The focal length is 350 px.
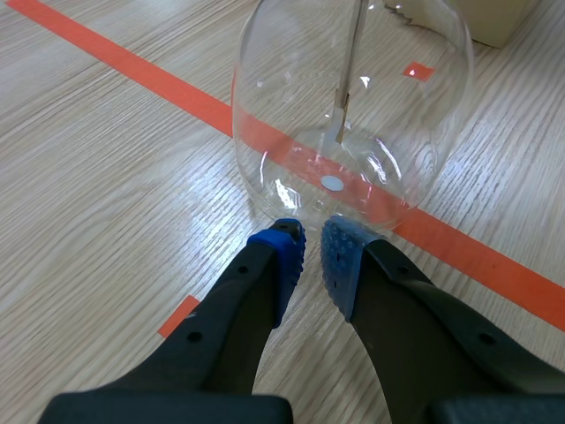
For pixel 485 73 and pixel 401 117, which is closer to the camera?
pixel 401 117

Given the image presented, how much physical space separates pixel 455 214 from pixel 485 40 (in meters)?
0.162

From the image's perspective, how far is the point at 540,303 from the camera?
5.85 inches

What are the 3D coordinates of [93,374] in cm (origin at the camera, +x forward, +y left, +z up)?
(13.6, 7.6, -6.2)

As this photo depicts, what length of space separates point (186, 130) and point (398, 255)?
14.9 cm

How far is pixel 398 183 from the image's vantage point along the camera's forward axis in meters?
0.194

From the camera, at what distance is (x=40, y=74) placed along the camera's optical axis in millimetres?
241

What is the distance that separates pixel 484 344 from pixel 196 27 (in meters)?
0.287

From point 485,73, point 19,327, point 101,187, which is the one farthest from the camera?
point 485,73

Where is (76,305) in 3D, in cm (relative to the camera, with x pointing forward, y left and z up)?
(15.2, 9.2, -3.8)

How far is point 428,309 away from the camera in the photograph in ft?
0.299

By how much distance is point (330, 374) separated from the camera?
135 mm

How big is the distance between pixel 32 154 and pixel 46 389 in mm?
136

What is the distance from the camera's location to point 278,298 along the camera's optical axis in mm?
134

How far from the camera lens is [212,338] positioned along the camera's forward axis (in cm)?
8.2

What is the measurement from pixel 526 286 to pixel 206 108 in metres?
0.199

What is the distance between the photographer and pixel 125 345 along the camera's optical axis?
142 millimetres

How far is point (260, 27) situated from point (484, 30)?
176mm

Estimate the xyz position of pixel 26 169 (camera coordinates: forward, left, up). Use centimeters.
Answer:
(19.4, 14.6, 2.8)

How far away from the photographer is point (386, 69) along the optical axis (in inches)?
9.38

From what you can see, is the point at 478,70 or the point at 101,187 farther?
the point at 478,70

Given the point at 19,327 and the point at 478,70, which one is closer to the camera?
the point at 19,327

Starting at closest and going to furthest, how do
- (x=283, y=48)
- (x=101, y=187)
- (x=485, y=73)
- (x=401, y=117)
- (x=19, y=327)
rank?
(x=19, y=327) < (x=101, y=187) < (x=401, y=117) < (x=485, y=73) < (x=283, y=48)
